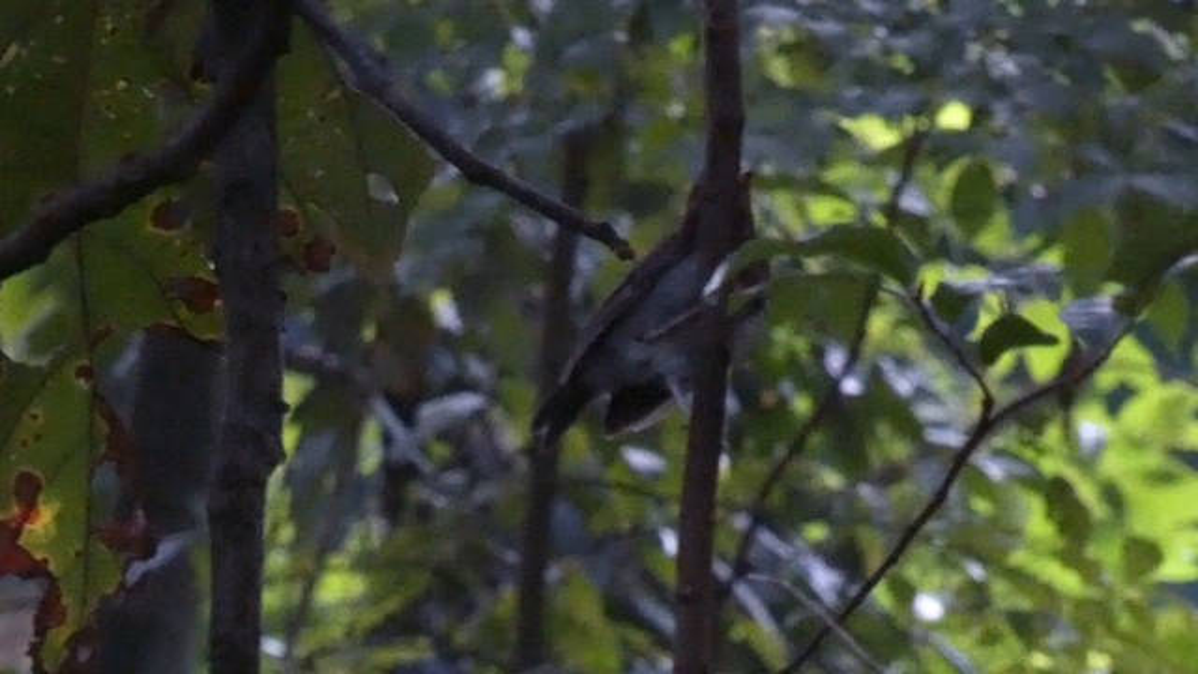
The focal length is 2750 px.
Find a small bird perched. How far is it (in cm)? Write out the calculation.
Position in the image: (644, 336)
Opposite edges: (551, 442), (747, 176)
Span in the image = √((747 - 551)² + (442 - 176)²) = 330 px
True span ≈ 14.0 cm
Depth = focal length · true span / span in the image = 2750 · 14.0 / 330 = 116.7 cm
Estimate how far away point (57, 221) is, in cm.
77.7
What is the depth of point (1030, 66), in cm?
137.2
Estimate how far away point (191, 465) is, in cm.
125.1
